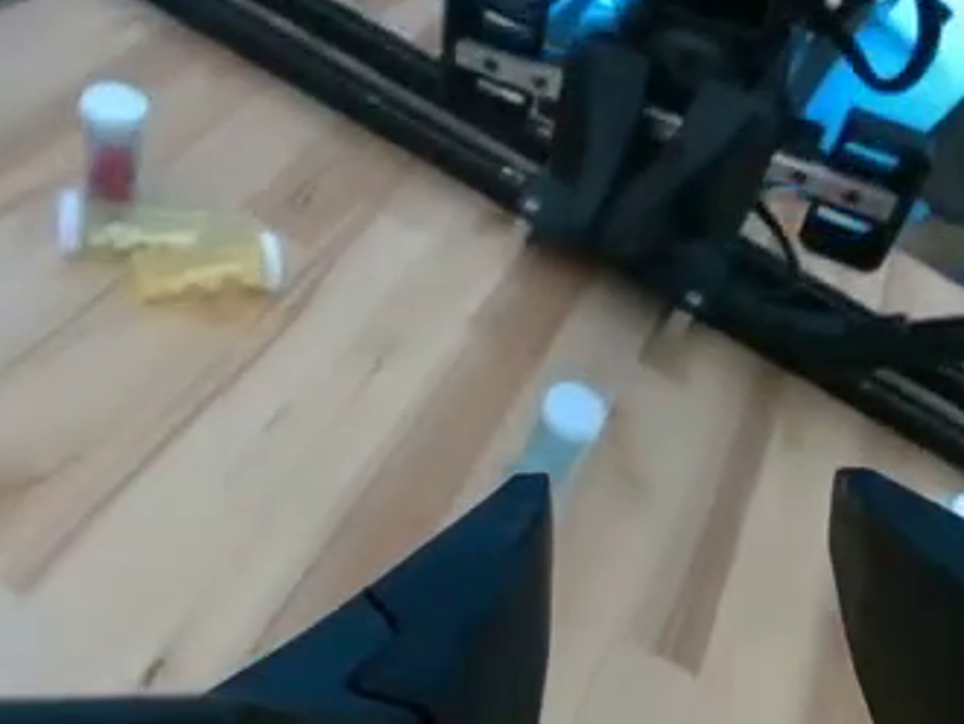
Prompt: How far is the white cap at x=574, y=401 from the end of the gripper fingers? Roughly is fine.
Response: 12 in.

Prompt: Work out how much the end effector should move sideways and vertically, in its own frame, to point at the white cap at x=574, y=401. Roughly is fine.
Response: Left by 1 in, then down by 4 in.

